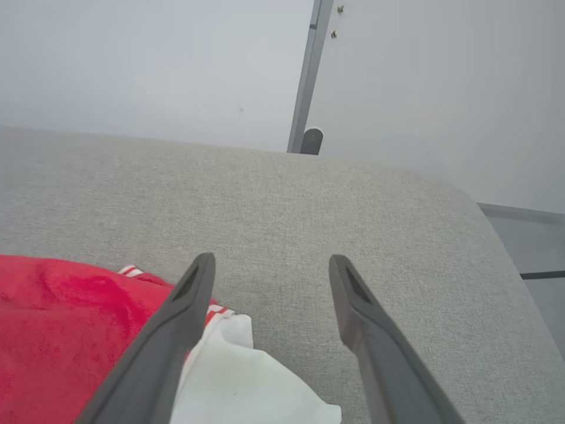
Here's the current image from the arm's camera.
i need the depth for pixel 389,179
About 40.4 cm

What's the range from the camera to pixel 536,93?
About 60.9 cm

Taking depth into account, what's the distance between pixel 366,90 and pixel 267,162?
About 34.2 cm

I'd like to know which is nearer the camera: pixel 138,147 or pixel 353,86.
Pixel 138,147

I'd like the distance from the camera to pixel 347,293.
About 9.1 cm

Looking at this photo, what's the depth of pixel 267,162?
About 37.5 cm

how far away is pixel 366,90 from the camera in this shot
About 59.5 cm

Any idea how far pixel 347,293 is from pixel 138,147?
About 35.3 cm

